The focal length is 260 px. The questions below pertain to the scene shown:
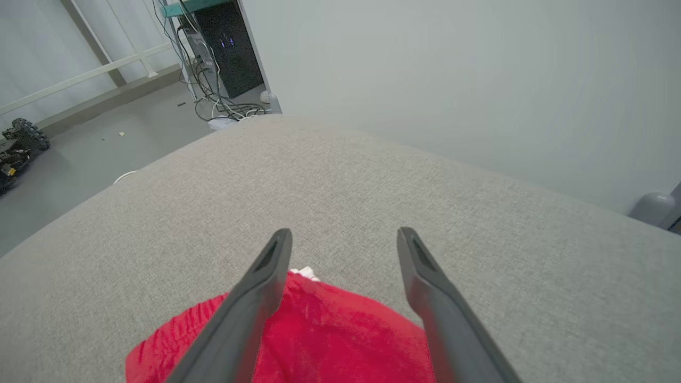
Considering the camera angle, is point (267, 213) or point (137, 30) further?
point (137, 30)

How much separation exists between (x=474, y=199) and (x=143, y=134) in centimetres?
136.5

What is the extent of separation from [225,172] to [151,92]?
1652 millimetres

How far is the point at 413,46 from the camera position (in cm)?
44.7

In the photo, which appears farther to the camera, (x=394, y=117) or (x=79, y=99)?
(x=79, y=99)

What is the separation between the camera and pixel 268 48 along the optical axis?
71.8 cm

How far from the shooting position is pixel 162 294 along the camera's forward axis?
0.624 feet

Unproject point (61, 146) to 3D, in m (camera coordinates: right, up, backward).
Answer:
(-1.387, 0.218, -1.248)

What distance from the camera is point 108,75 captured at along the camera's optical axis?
1411 millimetres

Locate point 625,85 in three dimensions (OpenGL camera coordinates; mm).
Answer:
(343, 125, -295)

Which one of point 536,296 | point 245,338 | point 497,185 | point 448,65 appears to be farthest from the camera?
point 448,65

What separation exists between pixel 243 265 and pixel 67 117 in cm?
184.8

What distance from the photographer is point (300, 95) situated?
75.1cm

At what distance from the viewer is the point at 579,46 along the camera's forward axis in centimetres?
30.4

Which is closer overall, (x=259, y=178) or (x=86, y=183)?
(x=259, y=178)

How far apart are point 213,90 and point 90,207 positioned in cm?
104.7

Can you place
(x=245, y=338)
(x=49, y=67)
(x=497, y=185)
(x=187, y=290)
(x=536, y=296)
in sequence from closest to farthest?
(x=245, y=338), (x=536, y=296), (x=187, y=290), (x=497, y=185), (x=49, y=67)

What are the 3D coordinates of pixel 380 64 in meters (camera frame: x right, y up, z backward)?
(0.080, 0.249, -0.514)

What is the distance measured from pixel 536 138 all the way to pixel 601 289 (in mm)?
325

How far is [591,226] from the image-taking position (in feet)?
0.616

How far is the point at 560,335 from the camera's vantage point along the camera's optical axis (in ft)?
0.434

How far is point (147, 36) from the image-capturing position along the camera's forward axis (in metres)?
1.427

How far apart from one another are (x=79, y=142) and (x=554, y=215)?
1.799 meters
